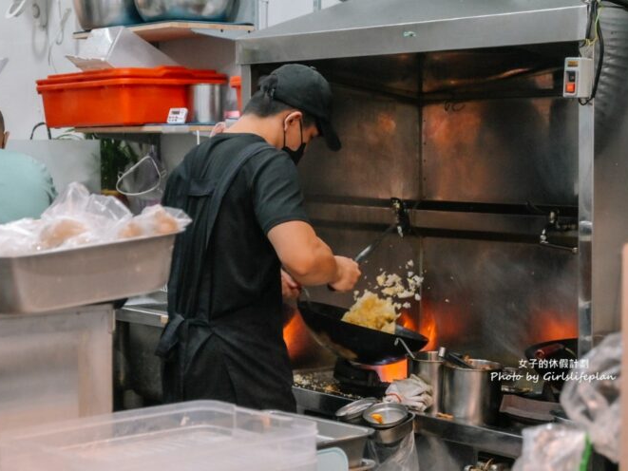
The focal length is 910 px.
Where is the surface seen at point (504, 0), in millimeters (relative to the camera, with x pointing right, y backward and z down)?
(549, -2622, -676)

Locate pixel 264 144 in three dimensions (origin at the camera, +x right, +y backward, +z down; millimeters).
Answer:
(-140, -2573, -257)

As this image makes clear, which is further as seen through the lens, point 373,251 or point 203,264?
point 373,251

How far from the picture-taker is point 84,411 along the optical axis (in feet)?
5.13

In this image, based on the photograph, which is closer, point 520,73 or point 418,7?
point 418,7

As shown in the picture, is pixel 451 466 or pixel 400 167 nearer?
pixel 451 466

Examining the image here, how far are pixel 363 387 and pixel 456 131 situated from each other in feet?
3.91

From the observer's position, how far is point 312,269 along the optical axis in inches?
96.9

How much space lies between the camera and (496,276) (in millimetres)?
3579

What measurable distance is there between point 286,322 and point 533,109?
4.08 feet

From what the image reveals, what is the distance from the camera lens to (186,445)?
1.37 m

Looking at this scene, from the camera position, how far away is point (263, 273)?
2.56 meters

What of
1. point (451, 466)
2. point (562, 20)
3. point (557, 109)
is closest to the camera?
point (562, 20)

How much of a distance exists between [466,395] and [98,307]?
153 centimetres

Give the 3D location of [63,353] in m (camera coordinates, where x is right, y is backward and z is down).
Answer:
(-0.42, -1.53, 0.20)

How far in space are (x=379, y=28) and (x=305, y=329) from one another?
1216mm

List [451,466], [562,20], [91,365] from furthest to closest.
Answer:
[451,466], [562,20], [91,365]

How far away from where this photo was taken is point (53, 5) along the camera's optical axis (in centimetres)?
517

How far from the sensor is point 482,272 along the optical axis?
3.61 m

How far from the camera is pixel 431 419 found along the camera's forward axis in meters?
2.79

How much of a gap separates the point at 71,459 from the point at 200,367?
1334 millimetres

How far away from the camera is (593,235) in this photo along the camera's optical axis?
7.83ft

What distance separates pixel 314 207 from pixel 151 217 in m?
1.93
